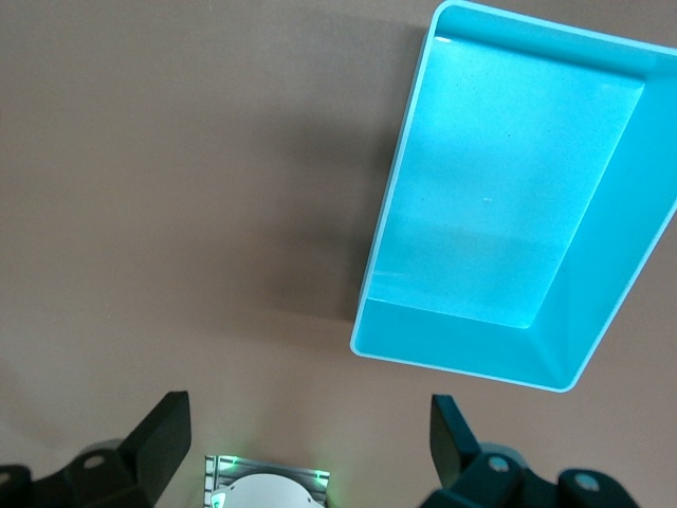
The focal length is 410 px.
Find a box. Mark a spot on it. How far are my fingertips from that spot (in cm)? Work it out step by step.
Where the fingertips would meet: pixel (314, 404), depth ≈ 16.4 cm
Box: pixel (619, 265), depth ≈ 38.9 cm
Forward = object depth − fingertip depth = 38.9 − 16.4 = 22.5 cm
Right of the fingertips ≈ 27.7 cm
Down from the fingertips ≈ -5.1 cm
Total distance = √(forward² + right² + down²) = √(22.5² + 27.7² + (-5.1)²) = 36.0 cm
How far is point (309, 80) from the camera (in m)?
0.405
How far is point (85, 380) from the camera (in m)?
0.579
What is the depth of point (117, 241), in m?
0.485
